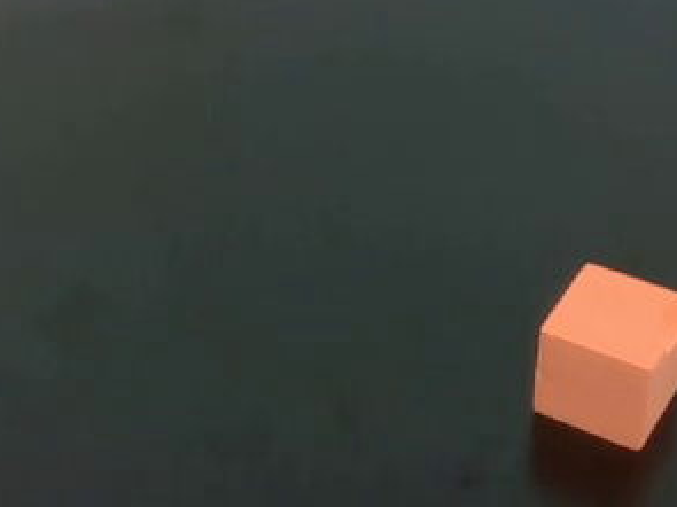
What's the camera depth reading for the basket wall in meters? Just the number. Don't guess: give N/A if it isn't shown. N/A
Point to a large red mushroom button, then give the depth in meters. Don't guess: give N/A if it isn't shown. N/A
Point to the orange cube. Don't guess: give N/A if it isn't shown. x=616, y=354
